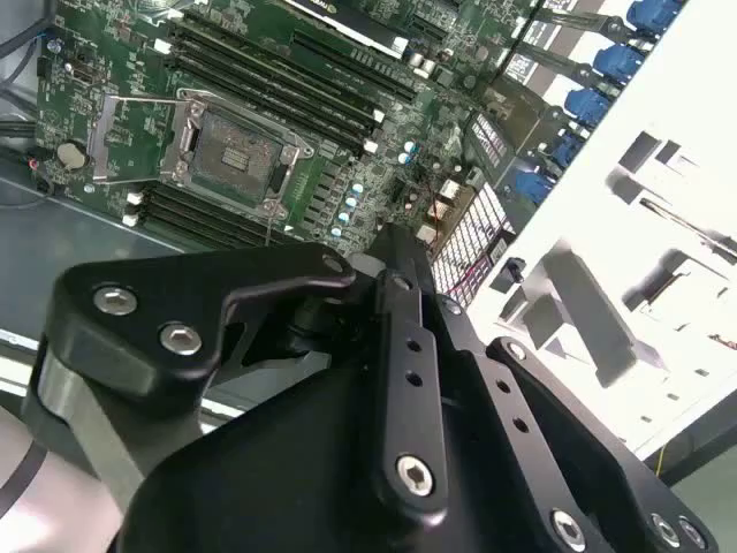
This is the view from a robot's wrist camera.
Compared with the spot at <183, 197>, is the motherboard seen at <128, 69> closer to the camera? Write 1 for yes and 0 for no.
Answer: 1
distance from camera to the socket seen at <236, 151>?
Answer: 33.7 cm
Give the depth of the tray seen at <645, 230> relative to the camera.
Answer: 37.6 cm
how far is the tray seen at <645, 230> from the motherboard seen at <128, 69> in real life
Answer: 41.5 cm
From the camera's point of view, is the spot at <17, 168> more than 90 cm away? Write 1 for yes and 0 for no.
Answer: 0
